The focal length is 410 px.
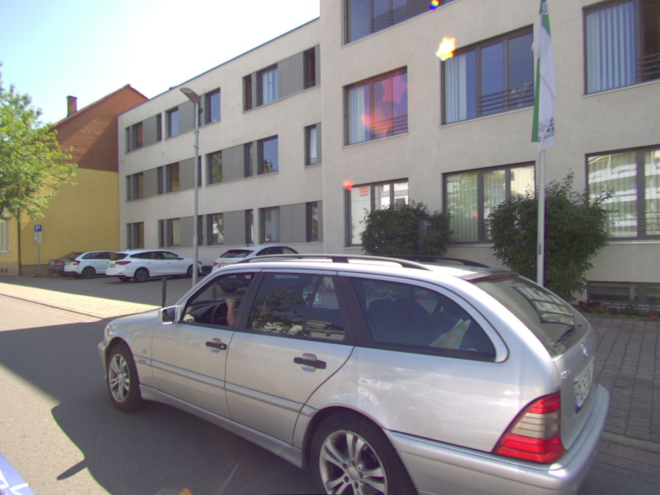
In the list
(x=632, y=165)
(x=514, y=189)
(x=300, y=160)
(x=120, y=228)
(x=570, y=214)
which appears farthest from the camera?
(x=120, y=228)

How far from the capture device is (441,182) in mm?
11553

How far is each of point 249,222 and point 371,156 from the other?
965 cm

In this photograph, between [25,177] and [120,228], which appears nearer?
[25,177]

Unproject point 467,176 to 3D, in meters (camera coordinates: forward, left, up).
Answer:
(11.62, -3.83, 1.93)

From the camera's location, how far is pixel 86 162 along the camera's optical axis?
27196 millimetres

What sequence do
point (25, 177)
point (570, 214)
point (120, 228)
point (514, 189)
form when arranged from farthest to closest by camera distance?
point (120, 228), point (25, 177), point (514, 189), point (570, 214)

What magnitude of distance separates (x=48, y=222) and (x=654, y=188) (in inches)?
1170

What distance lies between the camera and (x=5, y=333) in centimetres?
737

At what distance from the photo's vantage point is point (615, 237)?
9.29m

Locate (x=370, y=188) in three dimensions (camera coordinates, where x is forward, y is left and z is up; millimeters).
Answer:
(13566, -1314, 1882)

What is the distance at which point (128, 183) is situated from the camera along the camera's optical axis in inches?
1117

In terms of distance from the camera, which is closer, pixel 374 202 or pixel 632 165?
pixel 632 165

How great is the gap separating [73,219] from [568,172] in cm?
2806

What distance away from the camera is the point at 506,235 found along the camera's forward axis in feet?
29.7

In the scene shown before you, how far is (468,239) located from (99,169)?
2611 cm

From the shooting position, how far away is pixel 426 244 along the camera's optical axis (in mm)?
11767

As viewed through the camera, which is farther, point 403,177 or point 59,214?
point 59,214

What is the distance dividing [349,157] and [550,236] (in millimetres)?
6758

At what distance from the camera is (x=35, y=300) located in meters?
12.7

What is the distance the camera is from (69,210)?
26361mm

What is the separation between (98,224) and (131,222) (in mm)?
2370

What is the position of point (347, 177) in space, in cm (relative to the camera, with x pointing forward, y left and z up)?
(1345, -55, 221)
